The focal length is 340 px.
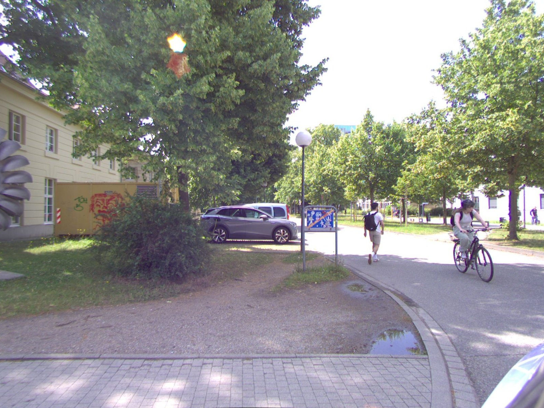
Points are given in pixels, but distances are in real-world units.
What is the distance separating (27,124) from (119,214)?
1598 centimetres

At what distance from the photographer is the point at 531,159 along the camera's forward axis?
1429cm

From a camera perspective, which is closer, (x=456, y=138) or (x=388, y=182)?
(x=456, y=138)

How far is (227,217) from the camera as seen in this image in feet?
48.2

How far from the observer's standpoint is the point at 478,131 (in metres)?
13.2

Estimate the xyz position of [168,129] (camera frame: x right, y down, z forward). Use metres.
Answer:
(-1.84, -1.27, 5.87)

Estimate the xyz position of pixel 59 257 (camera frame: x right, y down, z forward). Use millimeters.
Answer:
(-5751, 1405, 8846)

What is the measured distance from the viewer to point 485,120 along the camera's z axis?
1170 cm

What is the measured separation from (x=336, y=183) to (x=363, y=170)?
43.8 feet

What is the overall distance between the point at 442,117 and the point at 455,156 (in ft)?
5.08

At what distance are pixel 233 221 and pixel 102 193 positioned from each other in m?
6.72

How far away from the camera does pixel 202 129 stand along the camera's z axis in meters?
6.47

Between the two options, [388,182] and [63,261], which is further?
[388,182]

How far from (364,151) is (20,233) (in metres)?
22.4

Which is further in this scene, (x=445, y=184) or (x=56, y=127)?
(x=445, y=184)

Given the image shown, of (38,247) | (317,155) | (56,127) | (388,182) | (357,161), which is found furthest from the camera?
(317,155)

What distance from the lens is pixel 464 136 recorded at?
13.0 meters

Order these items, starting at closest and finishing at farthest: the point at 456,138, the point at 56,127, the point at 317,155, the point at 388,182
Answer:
the point at 456,138 < the point at 56,127 < the point at 388,182 < the point at 317,155

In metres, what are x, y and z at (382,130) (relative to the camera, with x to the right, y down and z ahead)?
(8.28, -5.37, 25.86)

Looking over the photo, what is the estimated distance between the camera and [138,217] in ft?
20.4

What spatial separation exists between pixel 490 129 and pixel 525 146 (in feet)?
8.34

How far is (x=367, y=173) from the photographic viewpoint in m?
27.4

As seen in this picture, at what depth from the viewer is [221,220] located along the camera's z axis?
576 inches
